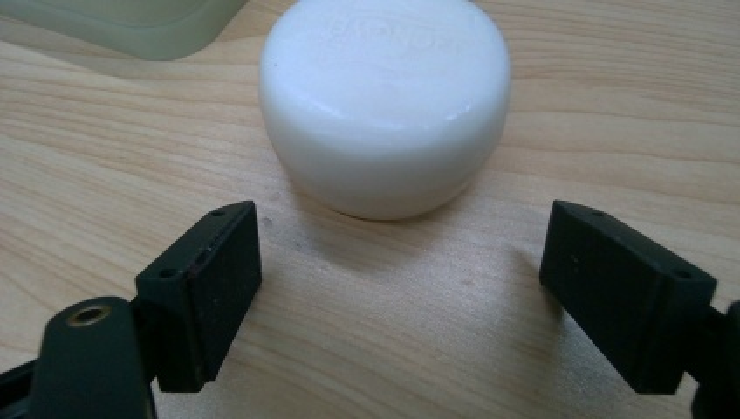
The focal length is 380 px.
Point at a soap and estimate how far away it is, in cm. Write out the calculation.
Location: (384, 96)
Endpoints: (262, 109), (507, 109)
Span in pixels = 507 - 262 = 245 px
Real span: about 5.8 cm
Distance from the camera = focal length * real span / span in pixels = 380 * 5.8 / 245 = 9.0 cm
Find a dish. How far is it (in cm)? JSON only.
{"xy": [131, 21], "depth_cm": 13.1}
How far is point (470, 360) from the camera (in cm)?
9.4
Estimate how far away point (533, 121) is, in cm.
12.9
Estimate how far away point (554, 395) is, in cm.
9.1
